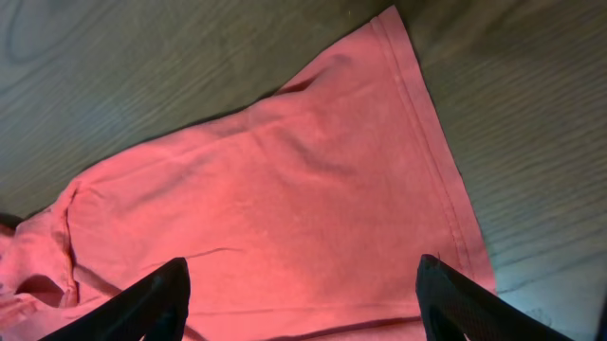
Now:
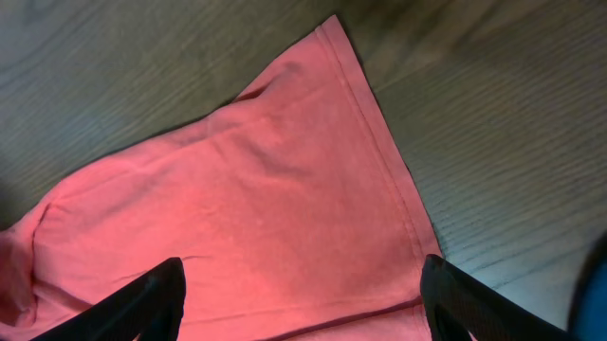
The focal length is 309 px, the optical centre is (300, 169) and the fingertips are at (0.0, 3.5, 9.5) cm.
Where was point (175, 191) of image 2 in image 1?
[211, 183]
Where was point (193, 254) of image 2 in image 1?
[225, 246]
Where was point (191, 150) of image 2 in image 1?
[229, 141]
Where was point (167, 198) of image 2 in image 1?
[202, 189]
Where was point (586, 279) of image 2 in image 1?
out of view
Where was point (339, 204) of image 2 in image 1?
[382, 206]
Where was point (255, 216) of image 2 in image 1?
[292, 212]
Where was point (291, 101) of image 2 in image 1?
[339, 96]
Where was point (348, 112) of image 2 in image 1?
[400, 110]
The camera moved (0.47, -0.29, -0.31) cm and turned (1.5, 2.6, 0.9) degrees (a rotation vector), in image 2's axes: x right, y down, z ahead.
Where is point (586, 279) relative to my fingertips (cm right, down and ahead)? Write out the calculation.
In image 1: out of view, so can't triangulate
Depth by eye: about 19.6 cm
Right of the camera: about 18.3 cm
Down from the camera: about 7.1 cm
Offset = (right, down, depth) - fingertips = (18.3, 7.1, 19.6) - (0.0, 3.5, 9.5) = (18.3, 3.6, 10.1) cm
Between the fingers? no
